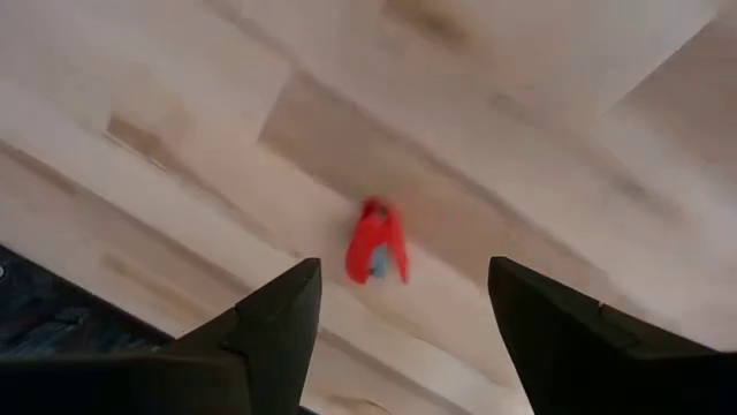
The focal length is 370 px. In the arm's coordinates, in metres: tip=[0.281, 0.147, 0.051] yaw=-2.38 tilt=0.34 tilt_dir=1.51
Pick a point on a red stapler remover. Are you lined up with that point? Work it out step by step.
Red stapler remover: pixel (377, 241)
Spot straight below the gripper: (436, 174)
Gap right in the image ≈ -0.023 m
Gap up in the image ≈ -0.035 m
Image right, in the arm's axes = (cos(yaw), sin(yaw)) = (cos(-2.38), sin(-2.38)) = (-0.724, -0.690)
Image up, in the arm's axes = (-sin(yaw), cos(yaw)) = (0.690, -0.724)
Move = gap right × image right + gap up × image up = -0.023 × (-0.724, -0.690) + (-0.035) × (0.690, -0.724) = (-0.007, 0.041) m
Target = tip + move = (0.281, 0.147) + (-0.007, 0.041) = (0.274, 0.188) m
Length of the move = √((-0.007)² + 0.041²) = 0.042 m
Lined up (within 0.02 m)? 0.042 ≥ 0.02, so no
